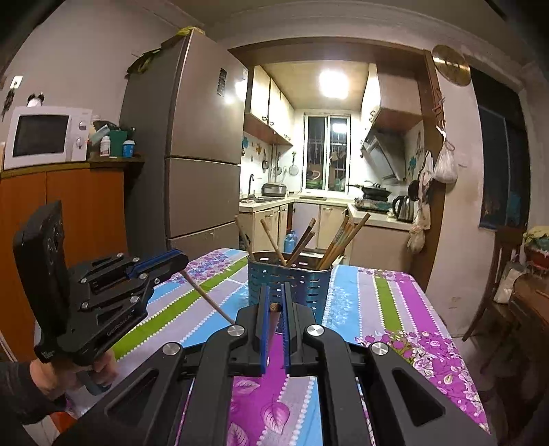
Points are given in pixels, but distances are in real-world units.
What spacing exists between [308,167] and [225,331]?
3.606 metres

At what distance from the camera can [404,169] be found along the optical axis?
177.9 centimetres

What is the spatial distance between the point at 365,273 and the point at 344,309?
0.853ft

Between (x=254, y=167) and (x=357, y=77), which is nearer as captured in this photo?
(x=357, y=77)

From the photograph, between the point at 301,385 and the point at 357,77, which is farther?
the point at 357,77

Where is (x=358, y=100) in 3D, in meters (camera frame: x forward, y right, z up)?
(2.409, 1.223, 1.916)

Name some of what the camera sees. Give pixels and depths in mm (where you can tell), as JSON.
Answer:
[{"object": "refrigerator", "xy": [192, 137], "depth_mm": 838}, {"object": "blue perforated utensil holder", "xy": [292, 285]}, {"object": "microwave", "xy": [45, 137]}]

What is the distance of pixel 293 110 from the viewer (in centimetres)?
306.9

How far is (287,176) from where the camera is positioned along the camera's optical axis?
135.01 inches

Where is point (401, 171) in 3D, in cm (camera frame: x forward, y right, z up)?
(178.8, 130.0, 63.1)

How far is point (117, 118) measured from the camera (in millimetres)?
906

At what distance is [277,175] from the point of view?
3.462 metres

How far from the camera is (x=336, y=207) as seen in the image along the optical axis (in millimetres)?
2875

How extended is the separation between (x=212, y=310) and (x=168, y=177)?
61.2 centimetres

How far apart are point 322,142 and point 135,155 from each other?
3100 mm

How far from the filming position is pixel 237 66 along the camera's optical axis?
97.8 centimetres

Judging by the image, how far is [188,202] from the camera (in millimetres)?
900

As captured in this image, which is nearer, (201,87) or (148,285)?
(148,285)
